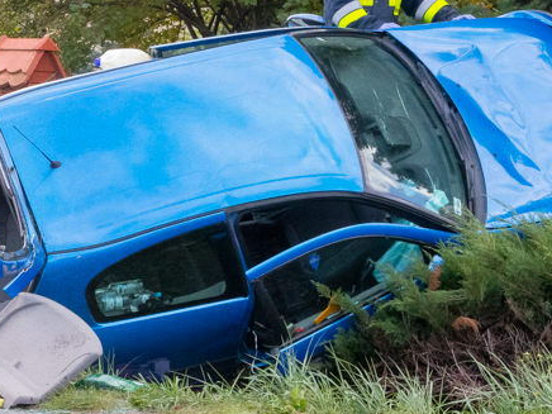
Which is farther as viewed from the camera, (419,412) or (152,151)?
(152,151)

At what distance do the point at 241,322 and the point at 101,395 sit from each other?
1.09 metres

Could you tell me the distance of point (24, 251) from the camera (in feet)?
35.6

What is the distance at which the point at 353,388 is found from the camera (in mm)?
11708

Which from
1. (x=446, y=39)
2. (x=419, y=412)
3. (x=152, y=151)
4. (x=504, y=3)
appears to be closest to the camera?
(x=419, y=412)

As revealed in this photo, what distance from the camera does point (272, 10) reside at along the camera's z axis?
2504 centimetres

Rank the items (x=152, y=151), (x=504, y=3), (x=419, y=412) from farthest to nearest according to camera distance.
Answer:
(x=504, y=3), (x=152, y=151), (x=419, y=412)

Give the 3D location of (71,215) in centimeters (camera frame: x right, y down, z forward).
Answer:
(-94, 4, 1116)

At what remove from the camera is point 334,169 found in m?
11.7

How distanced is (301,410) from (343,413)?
209 mm

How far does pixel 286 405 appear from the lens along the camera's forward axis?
33.7ft

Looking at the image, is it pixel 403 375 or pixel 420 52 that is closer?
pixel 403 375

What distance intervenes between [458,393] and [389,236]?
109cm

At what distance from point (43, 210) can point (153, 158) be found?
2.33 ft

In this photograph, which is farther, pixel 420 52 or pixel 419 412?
pixel 420 52

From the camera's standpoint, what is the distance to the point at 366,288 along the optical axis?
40.1 feet

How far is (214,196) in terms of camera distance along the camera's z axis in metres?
11.3

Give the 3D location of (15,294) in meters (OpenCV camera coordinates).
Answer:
(-1.19, 0.40, 11.07)

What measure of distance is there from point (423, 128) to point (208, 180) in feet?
6.48

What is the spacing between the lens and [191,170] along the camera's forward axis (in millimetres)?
11490

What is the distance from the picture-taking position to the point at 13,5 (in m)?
25.5

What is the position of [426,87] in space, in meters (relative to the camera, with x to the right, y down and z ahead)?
(0.83, -0.66, 13.35)

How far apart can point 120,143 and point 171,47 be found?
6.22ft
